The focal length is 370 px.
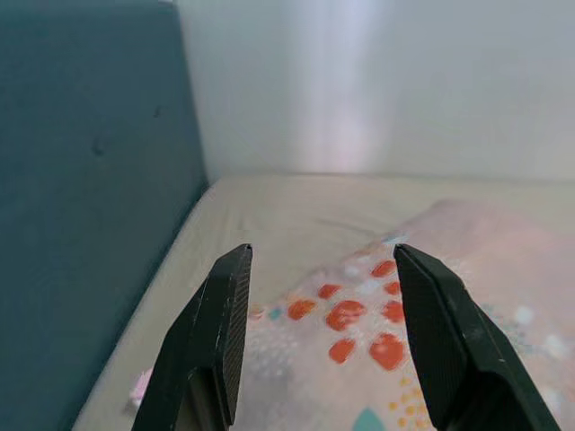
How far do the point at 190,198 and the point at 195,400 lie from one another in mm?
897

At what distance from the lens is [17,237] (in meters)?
0.425

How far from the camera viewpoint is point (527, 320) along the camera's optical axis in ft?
1.217

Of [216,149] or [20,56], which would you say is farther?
[216,149]

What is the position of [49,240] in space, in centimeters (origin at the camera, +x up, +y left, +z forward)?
(-3.9, 30.8, 47.2)

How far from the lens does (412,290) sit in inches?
3.89

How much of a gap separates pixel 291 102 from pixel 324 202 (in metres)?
0.277

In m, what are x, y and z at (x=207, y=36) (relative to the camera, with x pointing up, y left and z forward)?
(0.424, 0.194, 0.890)

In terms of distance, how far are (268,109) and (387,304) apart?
2.294ft

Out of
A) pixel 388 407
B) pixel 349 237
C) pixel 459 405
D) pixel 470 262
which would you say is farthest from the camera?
pixel 349 237

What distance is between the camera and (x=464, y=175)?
3.253 feet

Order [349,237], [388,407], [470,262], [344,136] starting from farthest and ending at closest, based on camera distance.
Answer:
1. [344,136]
2. [349,237]
3. [470,262]
4. [388,407]

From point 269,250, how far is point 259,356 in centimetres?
40.6

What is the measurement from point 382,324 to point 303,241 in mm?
429

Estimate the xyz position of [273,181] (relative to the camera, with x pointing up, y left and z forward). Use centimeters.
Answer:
(7.7, 3.8, 99.5)

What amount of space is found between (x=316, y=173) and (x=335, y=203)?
6.76 inches

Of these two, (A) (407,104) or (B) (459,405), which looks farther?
(A) (407,104)

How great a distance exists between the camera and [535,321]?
371mm

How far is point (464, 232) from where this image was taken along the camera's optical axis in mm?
486

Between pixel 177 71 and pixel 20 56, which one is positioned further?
pixel 177 71

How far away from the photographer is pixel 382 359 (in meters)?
0.338

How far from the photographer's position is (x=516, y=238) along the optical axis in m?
0.470

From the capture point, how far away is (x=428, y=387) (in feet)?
0.283
